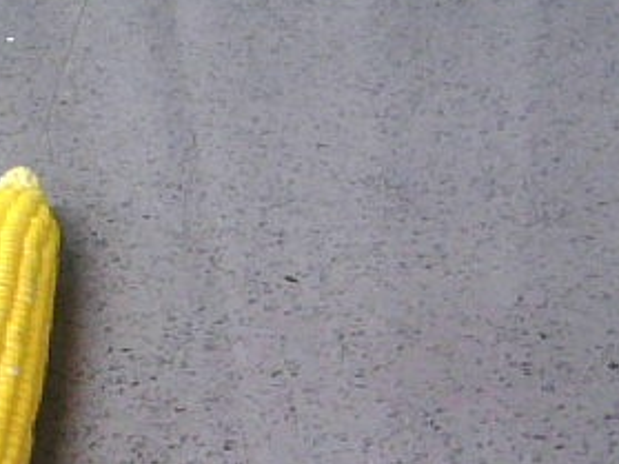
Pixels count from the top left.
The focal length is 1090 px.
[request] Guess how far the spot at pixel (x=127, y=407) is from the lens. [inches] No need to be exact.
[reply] Approximately 15 inches
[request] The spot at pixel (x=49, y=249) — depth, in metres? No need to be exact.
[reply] Approximately 0.41 metres
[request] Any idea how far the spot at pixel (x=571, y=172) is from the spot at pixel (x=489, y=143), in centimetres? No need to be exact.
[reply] Approximately 4 centimetres
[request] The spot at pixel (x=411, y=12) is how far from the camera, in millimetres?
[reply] Approximately 609 millimetres
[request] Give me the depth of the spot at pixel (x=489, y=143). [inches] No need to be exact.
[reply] Approximately 20 inches
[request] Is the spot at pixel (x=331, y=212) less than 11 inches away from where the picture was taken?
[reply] No
